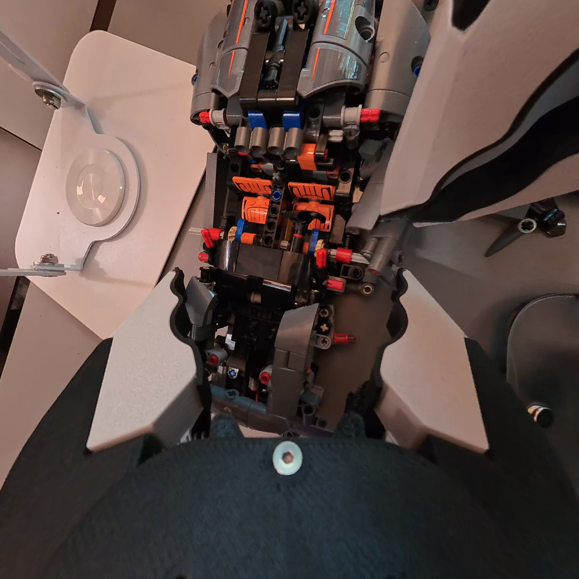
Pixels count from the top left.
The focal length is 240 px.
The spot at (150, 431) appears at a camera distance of 58 mm.
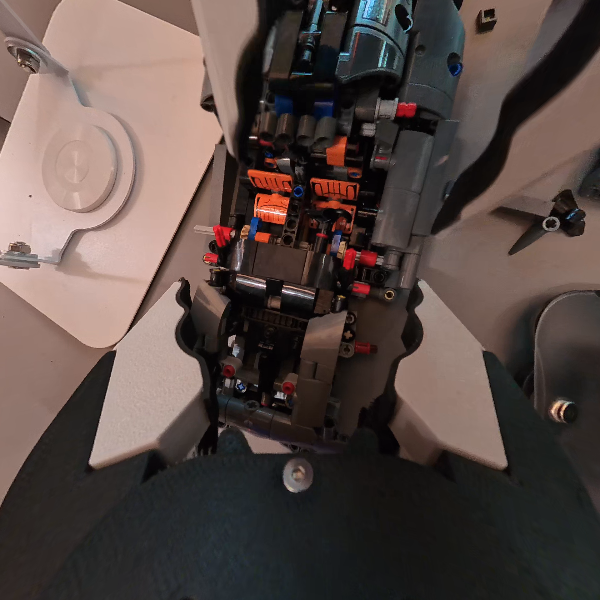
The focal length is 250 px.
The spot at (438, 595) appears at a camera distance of 36 mm.
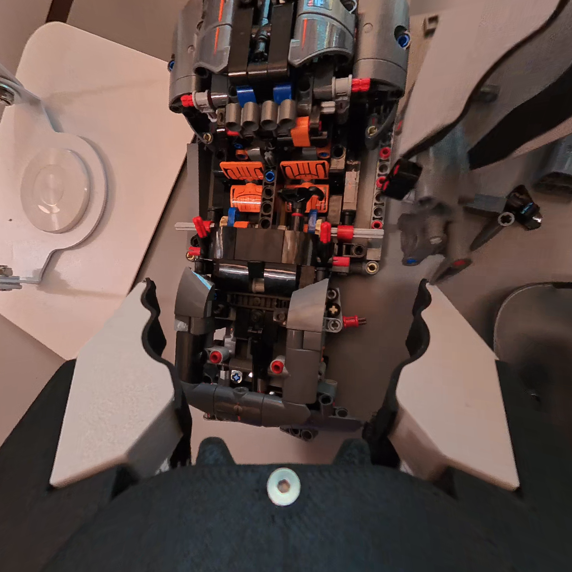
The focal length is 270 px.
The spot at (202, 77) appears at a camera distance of 132 mm.
